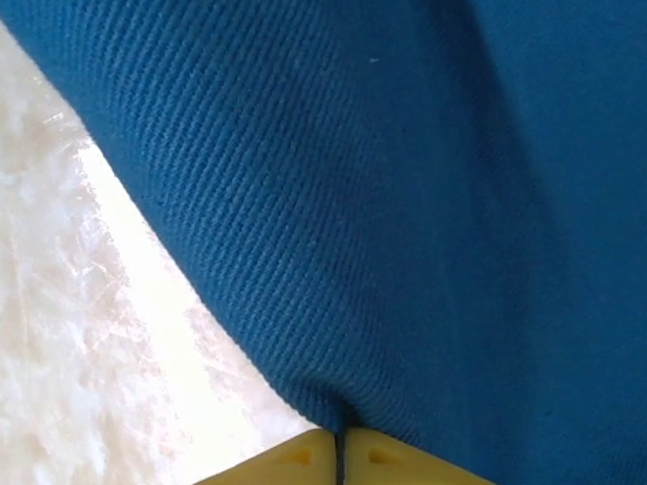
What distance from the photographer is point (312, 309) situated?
0.287 ft

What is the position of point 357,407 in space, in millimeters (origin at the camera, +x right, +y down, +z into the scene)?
(6, 30, 96)

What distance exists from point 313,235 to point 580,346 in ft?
0.354

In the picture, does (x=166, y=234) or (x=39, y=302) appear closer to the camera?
(x=166, y=234)

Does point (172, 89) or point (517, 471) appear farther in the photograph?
point (517, 471)

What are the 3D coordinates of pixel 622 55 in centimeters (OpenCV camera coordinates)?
(8.1, -5.0, 14.3)

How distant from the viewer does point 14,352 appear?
0.638 feet

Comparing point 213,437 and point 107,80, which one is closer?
point 107,80

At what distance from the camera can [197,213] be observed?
8.4cm

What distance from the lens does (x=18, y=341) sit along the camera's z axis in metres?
0.194

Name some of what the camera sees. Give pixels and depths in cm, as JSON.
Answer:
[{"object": "blue fabric", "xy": [518, 125], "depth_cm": 14.7}]

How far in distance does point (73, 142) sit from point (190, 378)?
0.089m

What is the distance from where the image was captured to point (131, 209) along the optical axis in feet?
0.599

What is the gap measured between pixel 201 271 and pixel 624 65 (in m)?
0.127

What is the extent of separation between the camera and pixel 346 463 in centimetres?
7.7

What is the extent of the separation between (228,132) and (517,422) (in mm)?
126

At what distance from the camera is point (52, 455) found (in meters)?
0.199

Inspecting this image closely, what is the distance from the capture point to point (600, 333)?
6.07 inches
